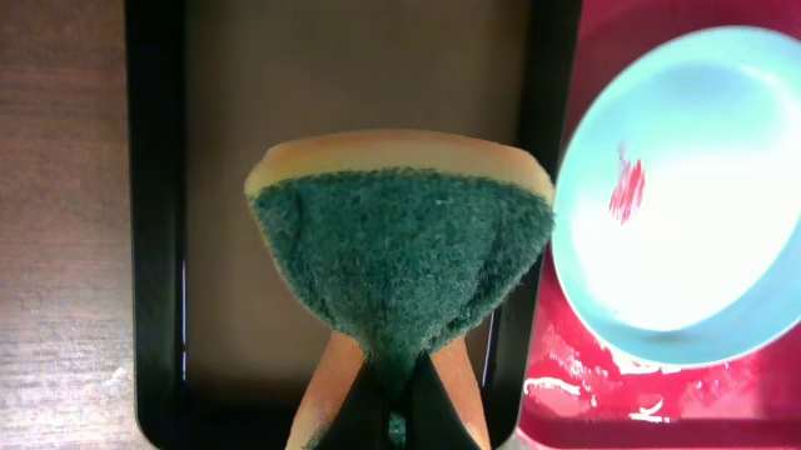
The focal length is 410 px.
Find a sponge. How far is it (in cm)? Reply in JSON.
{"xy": [404, 213], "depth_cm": 7.3}
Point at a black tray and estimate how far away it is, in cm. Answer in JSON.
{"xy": [184, 420], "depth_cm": 21.3}
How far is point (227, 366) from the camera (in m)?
0.23
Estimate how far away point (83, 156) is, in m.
0.20
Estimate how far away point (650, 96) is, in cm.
22.3
